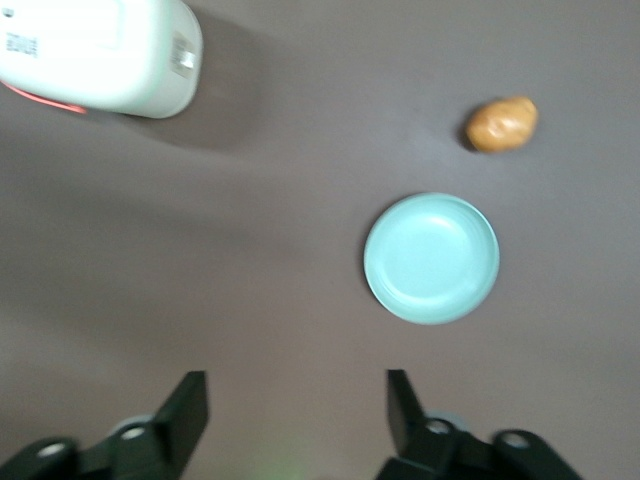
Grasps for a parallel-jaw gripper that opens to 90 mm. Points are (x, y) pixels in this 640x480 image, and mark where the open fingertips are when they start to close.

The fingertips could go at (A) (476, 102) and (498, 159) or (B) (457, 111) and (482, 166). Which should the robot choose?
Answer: A

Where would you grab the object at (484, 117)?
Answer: [[493, 95], [504, 157]]

